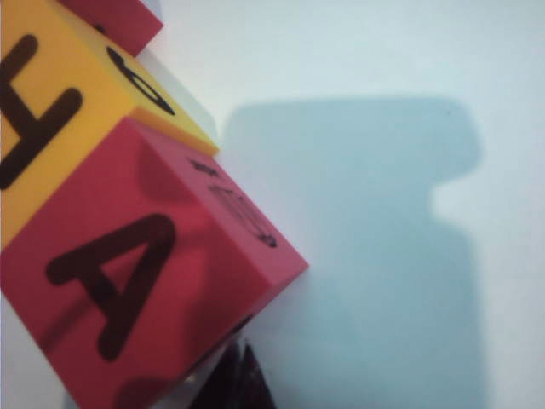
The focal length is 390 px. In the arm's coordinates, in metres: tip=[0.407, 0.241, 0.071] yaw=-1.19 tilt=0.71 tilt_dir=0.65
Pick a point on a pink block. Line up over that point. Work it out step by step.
Pink block: pixel (128, 281)
Spot straight below the gripper: (271, 330)
Gap right in the picture ≈ -0.019 m
Gap up in the picture ≈ 0.018 m
Picture right, in the arm's axes = (cos(yaw), sin(yaw)) = (cos(-1.19), sin(-1.19)) = (0.372, -0.928)
Picture up, in the arm's axes = (-sin(yaw), cos(yaw)) = (0.928, 0.372)
Move = gap right * picture right + gap up * picture up = -0.019 * (0.372, -0.928) + 0.018 * (0.928, 0.372) = (0.010, 0.024) m
Target = tip + move = (0.407, 0.241) + (0.010, 0.024) = (0.417, 0.265) m
Length of the move = sqrt(0.010^2 + 0.024^2) = 0.026 m
Lined up before the move (within 0.02 m)? 0.026 >= 0.02, so no
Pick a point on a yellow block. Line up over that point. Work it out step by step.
Yellow block: pixel (50, 112)
Spot straight below the gripper: (271, 330)
Gap right in the picture ≈ -0.042 m
Gap up in the picture ≈ 0.057 m
Picture right, in the arm's axes = (cos(yaw), sin(yaw)) = (cos(-1.19), sin(-1.19)) = (0.372, -0.928)
Picture up, in the arm's axes = (-sin(yaw), cos(yaw)) = (0.928, 0.372)
Move = gap right * picture right + gap up * picture up = -0.042 * (0.372, -0.928) + 0.057 * (0.928, 0.372) = (0.037, 0.060) m
Target = tip + move = (0.407, 0.241) + (0.037, 0.060) = (0.444, 0.301) m
Length of the move = sqrt(0.037^2 + 0.060^2) = 0.070 m
Lined up before the move (within 0.02 m)? 0.070 >= 0.02, so no
